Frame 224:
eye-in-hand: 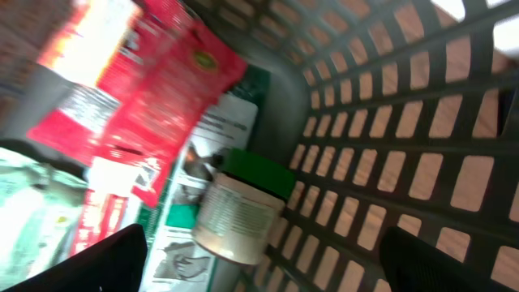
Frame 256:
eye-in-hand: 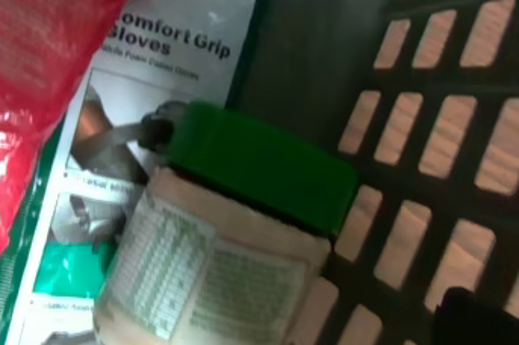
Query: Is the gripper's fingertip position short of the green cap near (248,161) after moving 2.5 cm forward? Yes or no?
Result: yes
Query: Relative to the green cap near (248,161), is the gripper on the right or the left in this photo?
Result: left
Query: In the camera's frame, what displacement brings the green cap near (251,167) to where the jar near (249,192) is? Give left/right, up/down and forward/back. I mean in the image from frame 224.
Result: 0.2 cm left, 1.9 cm down, 0.8 cm back
